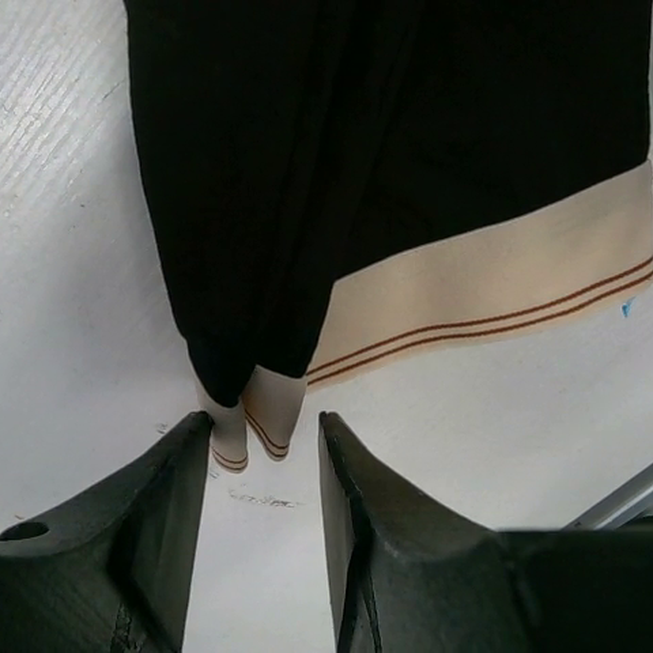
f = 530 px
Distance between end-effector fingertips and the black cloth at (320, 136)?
76 millimeters.
